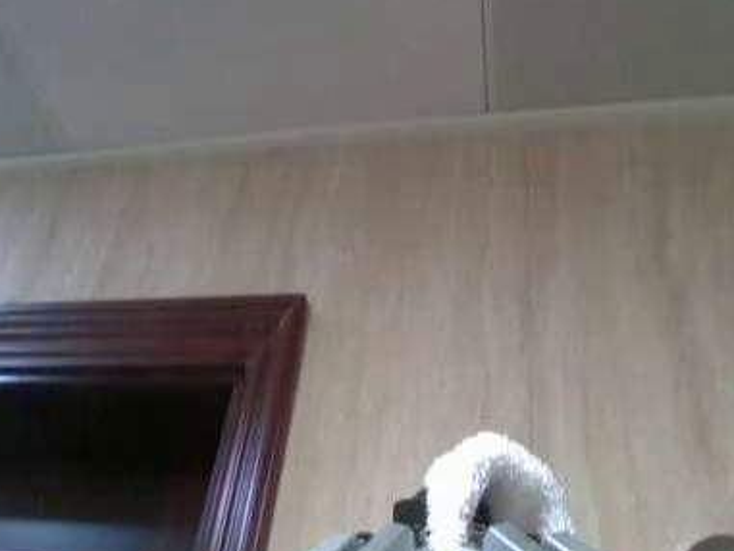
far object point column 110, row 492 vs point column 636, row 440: Point column 110, row 492.
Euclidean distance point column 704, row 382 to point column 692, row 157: 23 centimeters.
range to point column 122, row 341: 73 centimeters.
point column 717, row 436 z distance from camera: 55 centimeters.
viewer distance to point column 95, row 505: 76 centimeters.
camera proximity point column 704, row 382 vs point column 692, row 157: Point column 704, row 382.
